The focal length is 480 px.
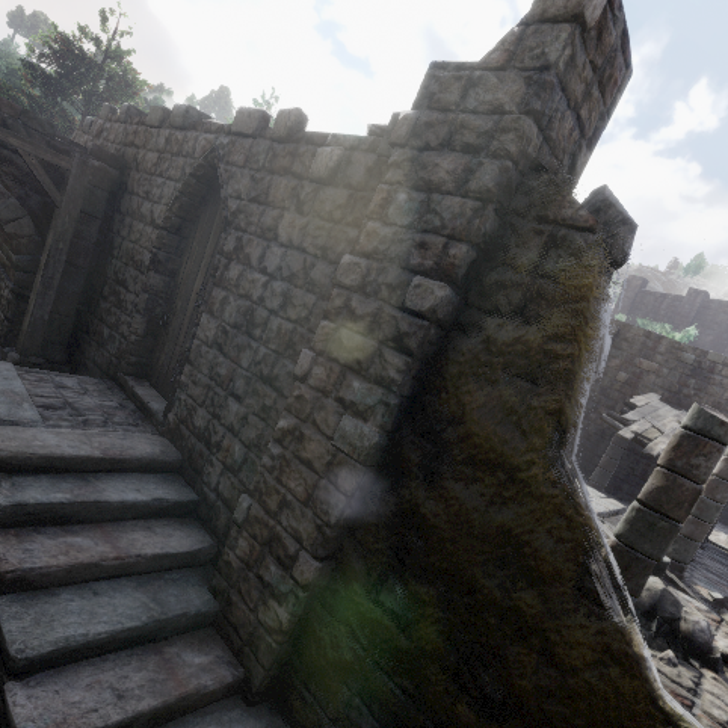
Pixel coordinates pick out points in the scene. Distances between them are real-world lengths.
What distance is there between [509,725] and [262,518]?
2.96m

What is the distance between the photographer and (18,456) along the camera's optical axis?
5257 mm

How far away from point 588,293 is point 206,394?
16.7 feet

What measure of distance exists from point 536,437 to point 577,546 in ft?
2.75

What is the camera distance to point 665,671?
6.32 m

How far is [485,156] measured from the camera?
430 centimetres

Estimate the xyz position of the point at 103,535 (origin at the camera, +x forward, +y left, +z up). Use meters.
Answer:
(5.19, 2.92, -1.93)

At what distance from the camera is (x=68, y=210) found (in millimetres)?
8351

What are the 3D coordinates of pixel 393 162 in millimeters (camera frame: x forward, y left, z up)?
(4909, -279, 1938)

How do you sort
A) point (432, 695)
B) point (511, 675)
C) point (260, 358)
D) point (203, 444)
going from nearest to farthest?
point (511, 675), point (432, 695), point (260, 358), point (203, 444)

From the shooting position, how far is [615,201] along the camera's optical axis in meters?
4.06

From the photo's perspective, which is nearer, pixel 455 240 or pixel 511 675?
pixel 511 675

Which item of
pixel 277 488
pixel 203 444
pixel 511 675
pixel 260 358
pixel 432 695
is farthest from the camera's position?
pixel 203 444

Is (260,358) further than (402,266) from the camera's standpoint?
Yes

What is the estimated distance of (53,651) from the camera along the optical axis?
12.8ft

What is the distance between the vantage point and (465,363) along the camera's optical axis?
14.1ft

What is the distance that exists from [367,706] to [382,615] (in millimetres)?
866

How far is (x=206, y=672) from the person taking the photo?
15.1 feet

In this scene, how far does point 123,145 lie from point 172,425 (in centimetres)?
611

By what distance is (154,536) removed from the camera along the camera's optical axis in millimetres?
5564

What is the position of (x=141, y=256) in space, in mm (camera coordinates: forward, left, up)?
(8815, 4029, 1916)

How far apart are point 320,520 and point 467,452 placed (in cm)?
160

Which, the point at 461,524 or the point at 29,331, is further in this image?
the point at 29,331
